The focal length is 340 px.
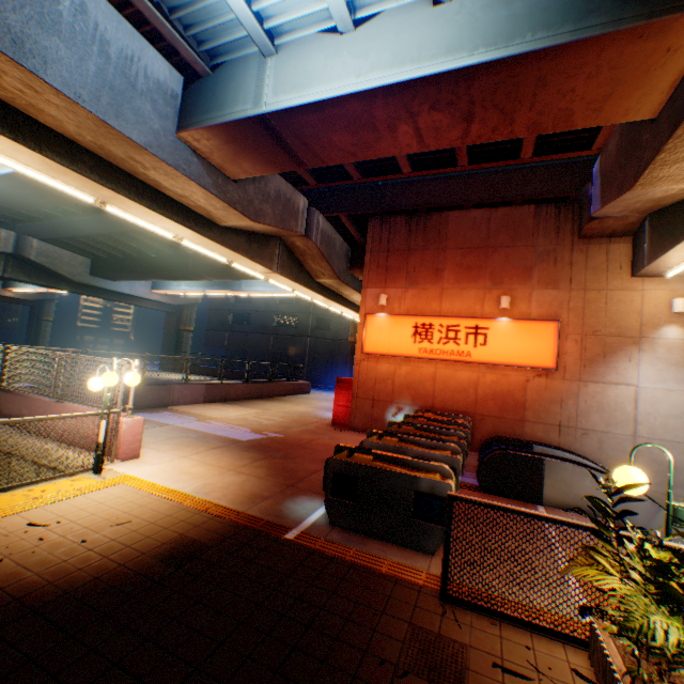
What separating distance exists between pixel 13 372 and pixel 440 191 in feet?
50.1

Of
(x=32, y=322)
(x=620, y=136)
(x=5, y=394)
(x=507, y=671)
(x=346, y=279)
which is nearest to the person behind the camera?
(x=507, y=671)

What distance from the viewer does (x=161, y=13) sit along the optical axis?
671 centimetres

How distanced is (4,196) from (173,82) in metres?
10.2

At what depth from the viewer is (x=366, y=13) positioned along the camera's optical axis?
641 centimetres

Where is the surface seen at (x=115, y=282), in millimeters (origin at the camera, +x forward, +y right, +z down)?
(28875, -19085, -5008)

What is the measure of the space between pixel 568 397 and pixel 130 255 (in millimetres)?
28256

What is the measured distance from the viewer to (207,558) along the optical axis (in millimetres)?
4305

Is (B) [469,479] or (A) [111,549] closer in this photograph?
(A) [111,549]

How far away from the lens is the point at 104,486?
6.07 m

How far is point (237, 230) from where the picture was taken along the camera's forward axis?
12.4 metres

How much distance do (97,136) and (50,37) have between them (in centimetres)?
162

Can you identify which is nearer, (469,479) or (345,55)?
(345,55)

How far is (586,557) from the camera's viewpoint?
3.19 m

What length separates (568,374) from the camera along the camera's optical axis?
11141 mm

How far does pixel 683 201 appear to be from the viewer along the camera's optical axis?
26.1ft

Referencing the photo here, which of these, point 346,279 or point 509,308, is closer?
point 509,308

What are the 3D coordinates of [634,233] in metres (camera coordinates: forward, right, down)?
(10.62, 9.08, -3.37)

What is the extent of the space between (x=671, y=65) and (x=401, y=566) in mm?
8424

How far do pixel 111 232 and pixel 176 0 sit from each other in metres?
18.1

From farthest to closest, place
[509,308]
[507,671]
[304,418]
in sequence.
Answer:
[304,418]
[509,308]
[507,671]

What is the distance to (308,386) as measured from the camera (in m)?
26.5

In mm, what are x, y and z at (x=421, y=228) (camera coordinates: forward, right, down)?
(13492, 3141, -4490)
